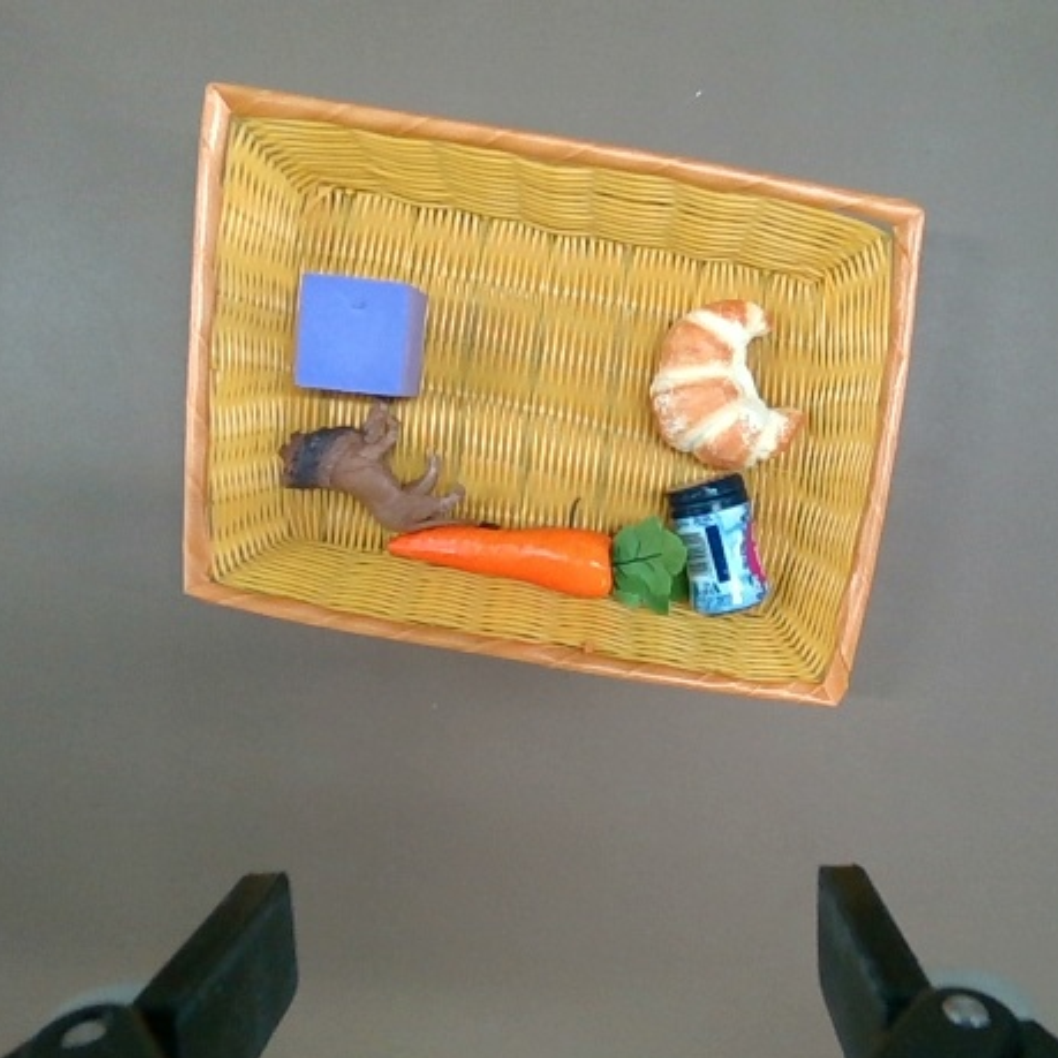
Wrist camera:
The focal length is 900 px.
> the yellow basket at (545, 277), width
39.9 centimetres
